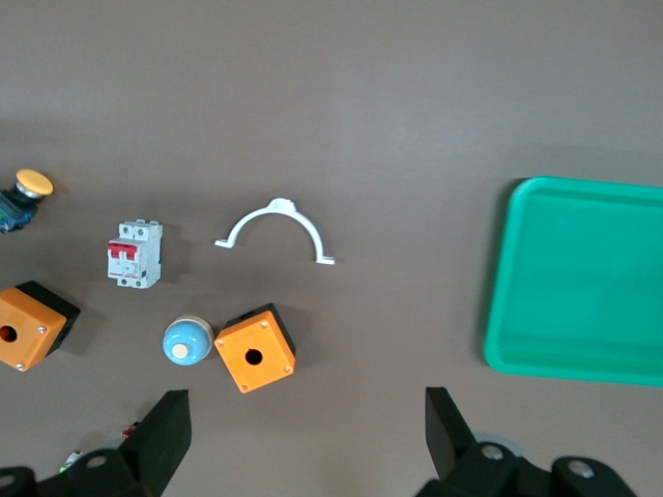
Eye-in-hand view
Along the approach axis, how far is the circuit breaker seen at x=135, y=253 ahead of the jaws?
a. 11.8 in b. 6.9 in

a

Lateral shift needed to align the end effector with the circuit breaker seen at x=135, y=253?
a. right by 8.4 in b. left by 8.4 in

b

